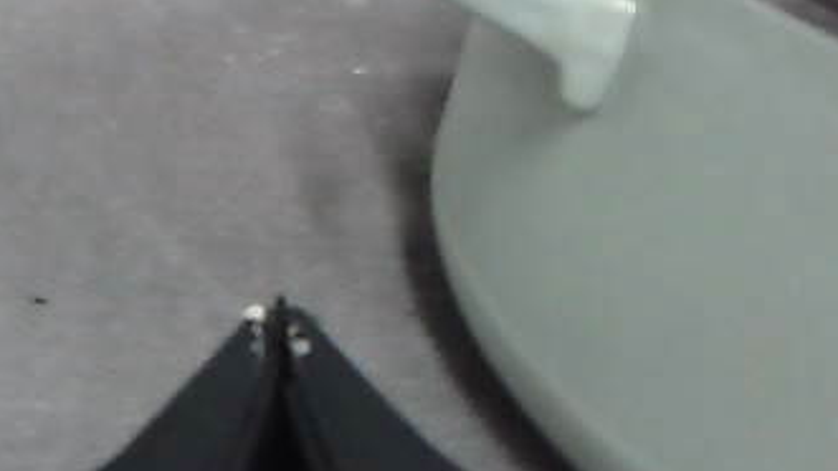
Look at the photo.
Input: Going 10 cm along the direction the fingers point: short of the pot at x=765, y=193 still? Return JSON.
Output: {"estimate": false}
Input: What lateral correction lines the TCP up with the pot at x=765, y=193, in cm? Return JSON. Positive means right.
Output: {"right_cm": 8.7}
